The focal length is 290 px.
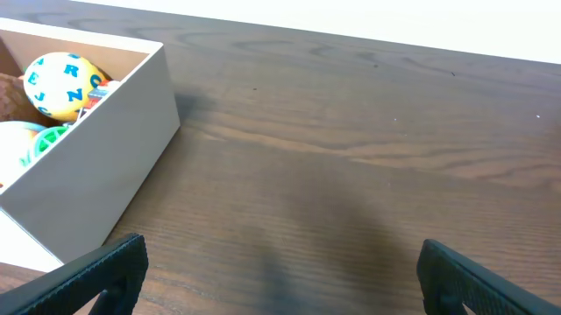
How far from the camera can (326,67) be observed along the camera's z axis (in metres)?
0.468

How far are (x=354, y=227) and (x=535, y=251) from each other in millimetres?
165

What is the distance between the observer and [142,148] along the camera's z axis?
0.266 meters

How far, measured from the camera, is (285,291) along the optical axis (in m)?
0.218

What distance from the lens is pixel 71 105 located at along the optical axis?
0.860 feet

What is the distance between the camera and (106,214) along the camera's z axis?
0.759 ft

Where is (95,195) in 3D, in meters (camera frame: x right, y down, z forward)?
(-0.137, 0.030, 0.213)

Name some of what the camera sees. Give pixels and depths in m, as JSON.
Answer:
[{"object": "box", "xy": [96, 149], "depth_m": 0.203}, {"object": "ball", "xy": [54, 74], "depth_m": 0.251}]

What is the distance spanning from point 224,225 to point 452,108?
1.187ft

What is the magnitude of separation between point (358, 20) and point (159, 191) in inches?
18.98

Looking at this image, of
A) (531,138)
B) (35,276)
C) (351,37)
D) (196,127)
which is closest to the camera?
(35,276)

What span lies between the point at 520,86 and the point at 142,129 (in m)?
0.577

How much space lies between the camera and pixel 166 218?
0.836 feet

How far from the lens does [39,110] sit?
26.7 centimetres

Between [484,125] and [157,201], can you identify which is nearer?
[157,201]

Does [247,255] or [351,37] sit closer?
[247,255]

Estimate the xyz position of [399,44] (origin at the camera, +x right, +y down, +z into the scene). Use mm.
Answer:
(239, -221, 556)

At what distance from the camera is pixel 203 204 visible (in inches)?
10.55
